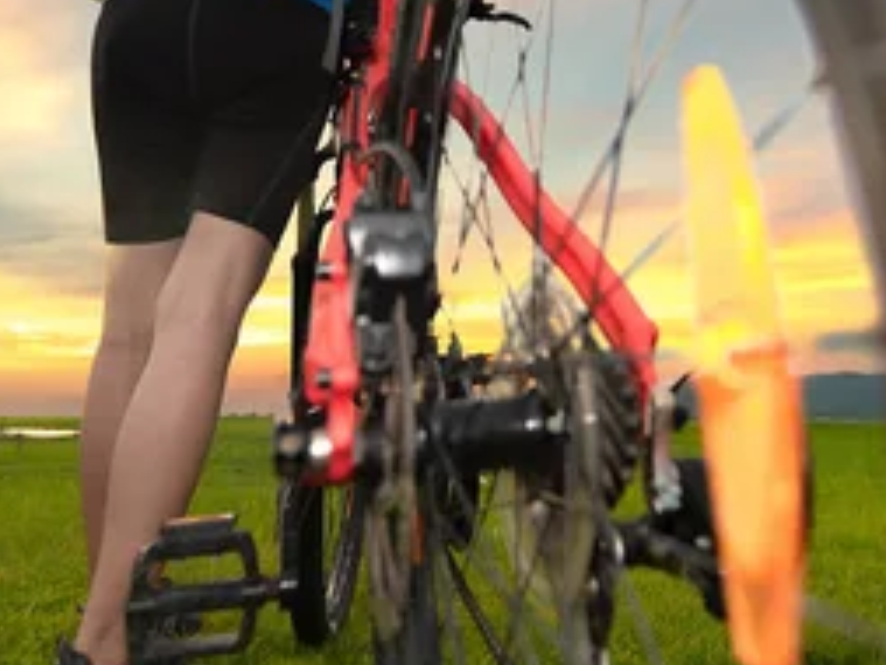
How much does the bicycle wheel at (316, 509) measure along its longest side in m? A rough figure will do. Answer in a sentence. I'd say 0.7 m.
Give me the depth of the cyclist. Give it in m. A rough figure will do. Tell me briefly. Somewhere near 1.9 m.
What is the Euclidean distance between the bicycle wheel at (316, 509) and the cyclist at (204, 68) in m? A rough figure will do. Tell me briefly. Approximately 0.7 m.
